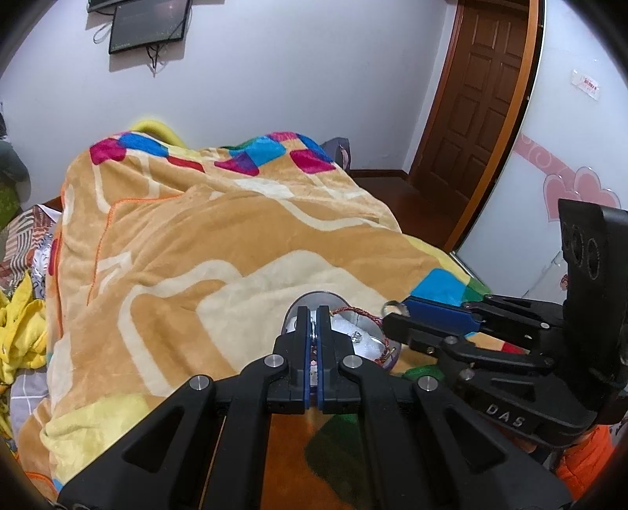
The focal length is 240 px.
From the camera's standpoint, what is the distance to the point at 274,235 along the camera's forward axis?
0.928ft

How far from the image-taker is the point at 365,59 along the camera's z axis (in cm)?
119.1

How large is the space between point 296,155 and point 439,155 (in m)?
1.596

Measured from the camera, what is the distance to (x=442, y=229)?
1.608 meters

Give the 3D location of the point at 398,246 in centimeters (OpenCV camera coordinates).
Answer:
(11.8, -0.9, 32.9)

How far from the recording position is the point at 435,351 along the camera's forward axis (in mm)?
108

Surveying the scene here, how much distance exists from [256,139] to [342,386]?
0.747m

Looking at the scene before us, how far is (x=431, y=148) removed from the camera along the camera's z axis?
1747mm

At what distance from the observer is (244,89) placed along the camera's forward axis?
1056 mm

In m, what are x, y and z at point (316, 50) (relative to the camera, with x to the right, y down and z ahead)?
(0.006, -1.179, 1.041)

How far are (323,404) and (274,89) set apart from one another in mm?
1467

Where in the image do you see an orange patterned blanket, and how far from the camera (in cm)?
[196, 235], 25.2 cm

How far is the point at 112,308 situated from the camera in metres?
0.177

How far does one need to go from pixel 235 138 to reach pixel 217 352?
1.359 m

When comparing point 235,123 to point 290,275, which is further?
point 235,123

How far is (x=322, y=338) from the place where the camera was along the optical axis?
9.8 cm

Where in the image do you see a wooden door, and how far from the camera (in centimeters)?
(483, 98), 116.1 centimeters

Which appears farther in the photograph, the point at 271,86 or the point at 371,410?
the point at 271,86

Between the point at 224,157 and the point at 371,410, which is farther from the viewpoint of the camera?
the point at 224,157
